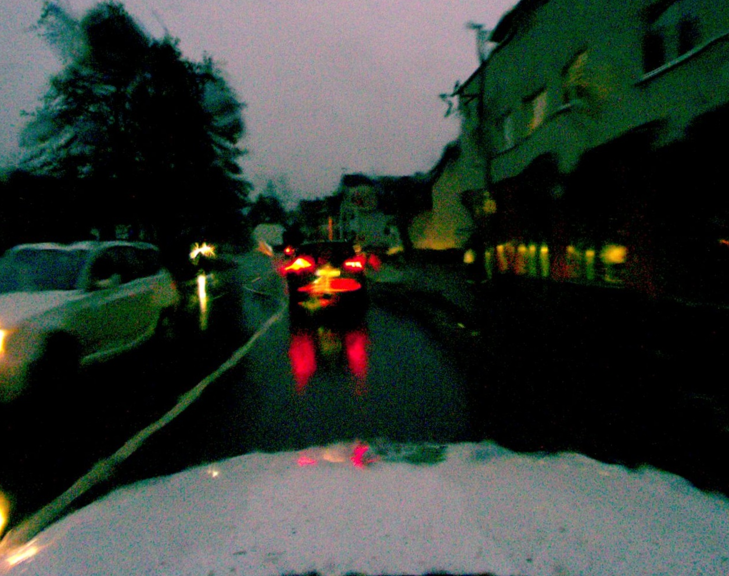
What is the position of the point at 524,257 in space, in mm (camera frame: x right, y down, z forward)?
(5577, -1043, 19169)

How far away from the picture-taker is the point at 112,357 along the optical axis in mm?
6681

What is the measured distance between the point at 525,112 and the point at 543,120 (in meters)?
1.11

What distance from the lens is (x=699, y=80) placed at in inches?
358

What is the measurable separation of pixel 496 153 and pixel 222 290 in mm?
10977

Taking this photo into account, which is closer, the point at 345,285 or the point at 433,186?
the point at 345,285

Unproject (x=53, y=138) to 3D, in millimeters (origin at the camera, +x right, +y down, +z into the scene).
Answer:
(-18169, -8756, 33559)

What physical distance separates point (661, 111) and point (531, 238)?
8100 mm

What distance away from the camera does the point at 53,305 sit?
224 inches

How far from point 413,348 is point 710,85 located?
660cm

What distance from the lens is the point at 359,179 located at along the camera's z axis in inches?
2015

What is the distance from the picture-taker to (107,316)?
260 inches

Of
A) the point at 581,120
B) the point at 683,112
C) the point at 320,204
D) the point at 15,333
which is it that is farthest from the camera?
the point at 581,120

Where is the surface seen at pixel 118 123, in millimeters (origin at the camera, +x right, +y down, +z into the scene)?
(-15345, -10281, 35558)

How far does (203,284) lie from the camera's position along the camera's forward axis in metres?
37.4

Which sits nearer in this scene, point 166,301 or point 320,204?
point 166,301

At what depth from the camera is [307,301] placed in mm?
12720

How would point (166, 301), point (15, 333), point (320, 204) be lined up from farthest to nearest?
1. point (320, 204)
2. point (166, 301)
3. point (15, 333)

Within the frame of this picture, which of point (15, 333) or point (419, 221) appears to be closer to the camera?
point (15, 333)

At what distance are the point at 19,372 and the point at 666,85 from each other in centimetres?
1089

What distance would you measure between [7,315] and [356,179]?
154ft

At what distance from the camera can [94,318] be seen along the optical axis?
633 centimetres

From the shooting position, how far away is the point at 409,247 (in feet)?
151
